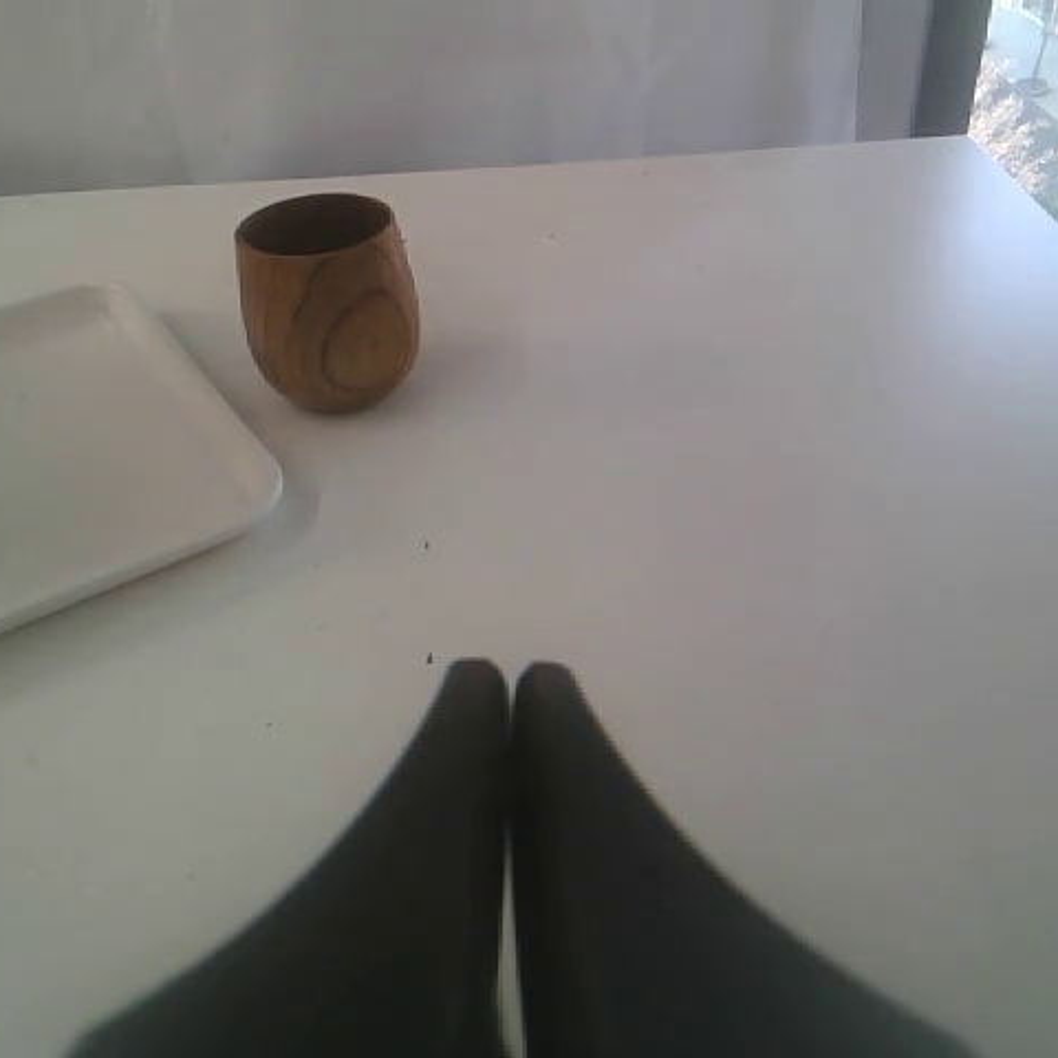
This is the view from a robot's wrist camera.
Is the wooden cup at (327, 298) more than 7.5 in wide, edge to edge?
nope

